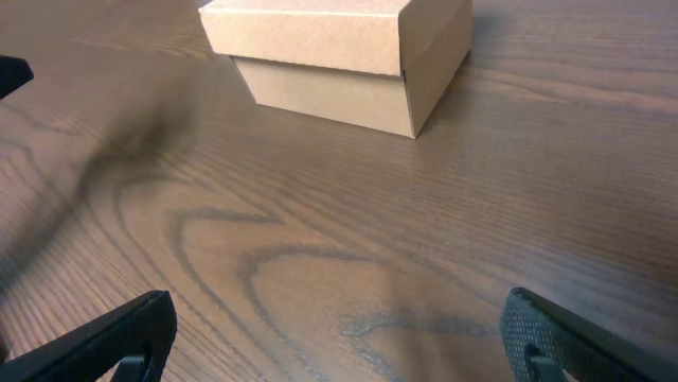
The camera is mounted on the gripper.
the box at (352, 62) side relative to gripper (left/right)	right
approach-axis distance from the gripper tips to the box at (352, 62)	19.0 cm
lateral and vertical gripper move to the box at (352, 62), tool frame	1.0 cm to the right; 5.2 cm up
